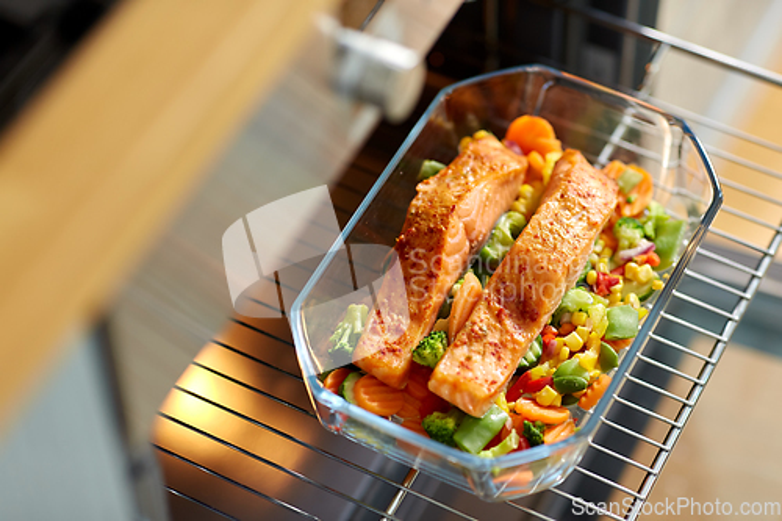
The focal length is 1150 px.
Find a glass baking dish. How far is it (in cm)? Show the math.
Pixel: (388, 210)
Edge pixels: (351, 438), (620, 94)
Span in pixels = √((620 - 351)² + (438 - 94)²) = 437 px
Physical span ≈ 24.1 cm
Distance = focal length · physical span / span in pixels = 1150 · 24.1 / 437 = 63.4 cm
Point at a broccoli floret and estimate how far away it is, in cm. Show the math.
Pixel: (349, 329)
Edge pixels: (335, 352), (362, 304)
Span in pixels = √((362 - 335)² + (352 - 304)²) = 55 px
Physical span ≈ 2.7 cm
Distance = focal length · physical span / span in pixels = 1150 · 2.7 / 55 = 56.5 cm
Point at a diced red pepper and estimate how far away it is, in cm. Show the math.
Pixel: (527, 387)
Edge pixels: (505, 395), (551, 377)
Span in pixels = √((551 - 505)² + (395 - 377)²) = 49 px
Physical span ≈ 2.4 cm
Distance = focal length · physical span / span in pixels = 1150 · 2.4 / 49 = 56.3 cm
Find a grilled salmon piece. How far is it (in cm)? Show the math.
Pixel: (526, 285)
Edge pixels: (454, 404), (595, 169)
Span in pixels = √((595 - 454)² + (404 - 169)²) = 274 px
Physical span ≈ 13.9 cm
Distance = focal length · physical span / span in pixels = 1150 · 13.9 / 274 = 58.3 cm
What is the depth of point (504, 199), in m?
0.635
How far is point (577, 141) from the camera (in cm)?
67.8
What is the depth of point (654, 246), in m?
0.624
